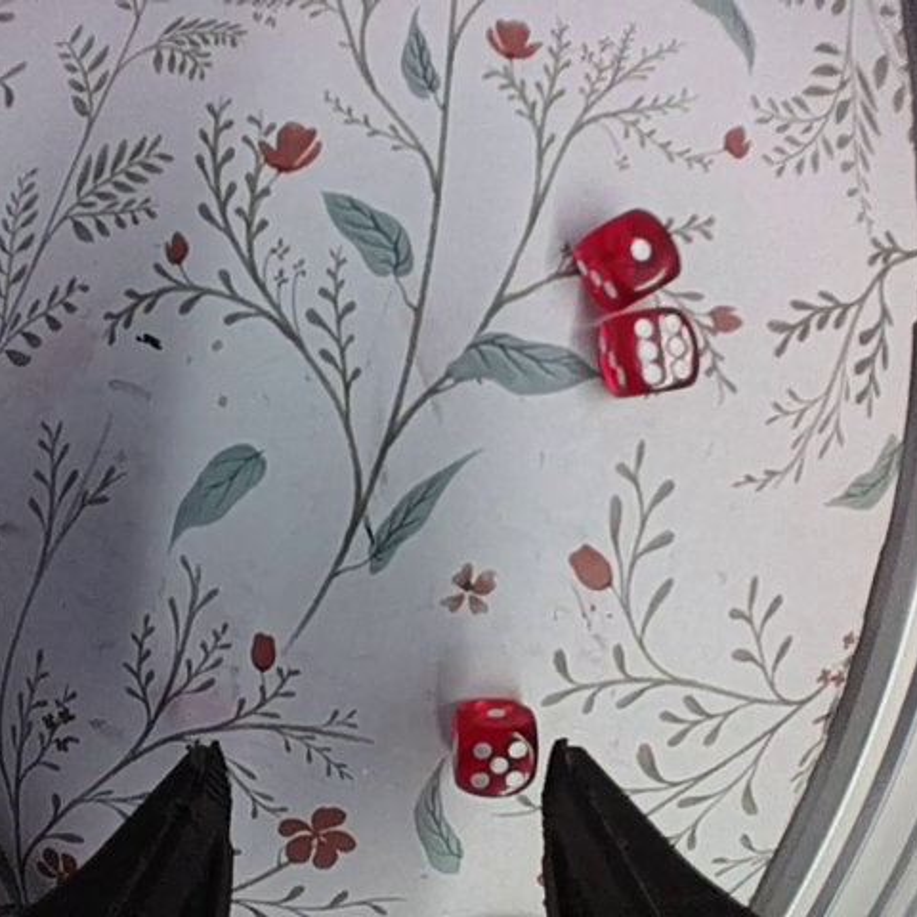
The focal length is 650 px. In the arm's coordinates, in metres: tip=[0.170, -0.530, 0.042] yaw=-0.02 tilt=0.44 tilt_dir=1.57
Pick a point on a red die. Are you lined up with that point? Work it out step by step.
Red die: pixel (493, 730)
Spot straight below the gripper: (388, 694)
Gap right in the picture ≈ 0.020 m
Gap up in the picture ≈ -0.002 m
Picture right, in the arm's axes = (cos(yaw), sin(yaw)) = (cos(-0.02), sin(-0.02)) = (1.000, -0.020)
Picture up, in the arm's axes = (-sin(yaw), cos(yaw)) = (0.020, 1.000)
Move = gap right * picture right + gap up * picture up = 0.020 * (1.000, -0.020) + (-0.002) * (0.020, 1.000) = (0.020, -0.002) m
Goal = tip + move = (0.170, -0.530) + (0.020, -0.002) = (0.190, -0.532) m
Length of the move = sqrt(0.020^2 + (-0.002)^2) = 0.02010 m
Lined up (within 0.02 m)? 0.02010 >= 0.02, so no
